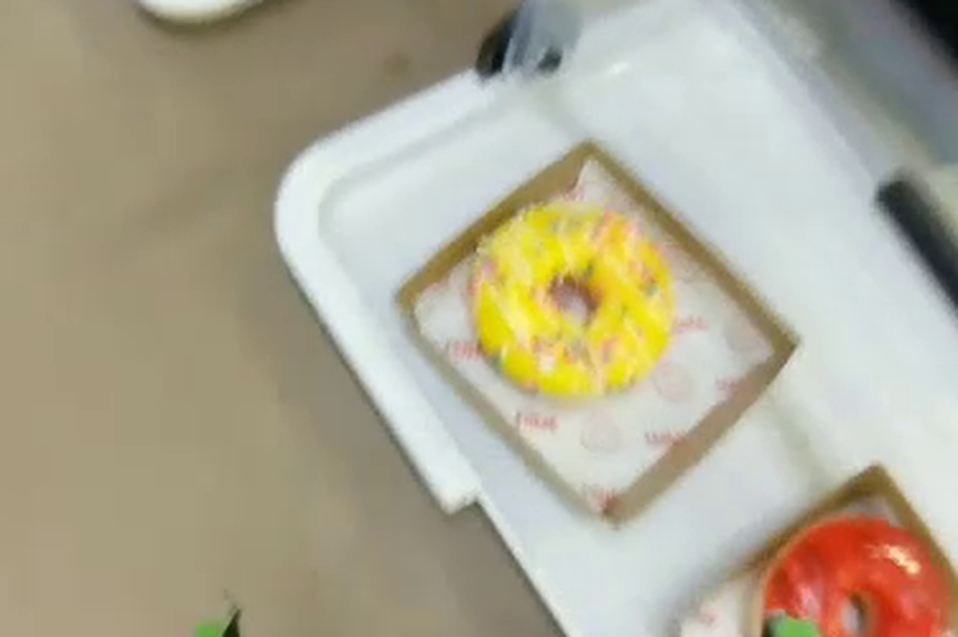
Question: Edge to edge, how wide is the yellow donut at column 559, row 250? A rough figure will do.
Answer: approx. 9 cm

Question: Tell me the distance from the viewpoint to the yellow donut at column 559, row 250. A rough figure will do.
Answer: approx. 41 cm

Question: What distance is the red donut at column 852, row 574 from the camera at? A rough figure will do.
Answer: approx. 38 cm

